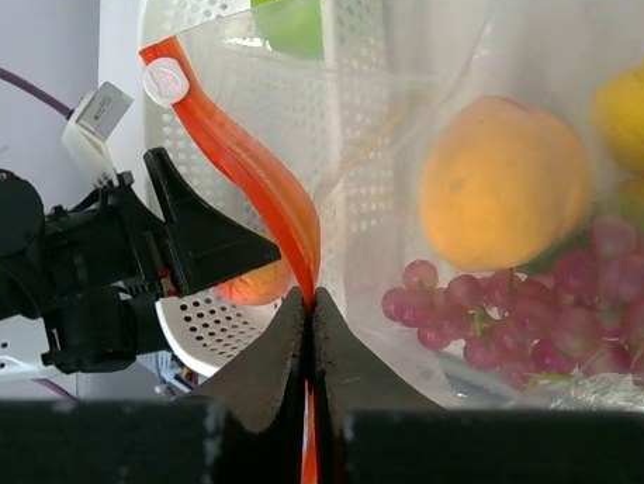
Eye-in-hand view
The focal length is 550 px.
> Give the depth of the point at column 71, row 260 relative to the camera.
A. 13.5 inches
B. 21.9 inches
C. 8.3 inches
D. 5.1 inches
A. 13.5 inches
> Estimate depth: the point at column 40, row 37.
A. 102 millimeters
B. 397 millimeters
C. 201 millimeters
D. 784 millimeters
D. 784 millimeters
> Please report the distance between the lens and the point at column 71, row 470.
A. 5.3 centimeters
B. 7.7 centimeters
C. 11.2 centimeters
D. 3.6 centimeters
D. 3.6 centimeters
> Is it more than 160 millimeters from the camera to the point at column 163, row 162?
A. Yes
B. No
A. Yes
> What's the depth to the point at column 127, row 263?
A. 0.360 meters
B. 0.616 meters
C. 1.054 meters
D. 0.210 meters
A. 0.360 meters
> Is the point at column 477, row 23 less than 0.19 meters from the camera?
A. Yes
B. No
B. No
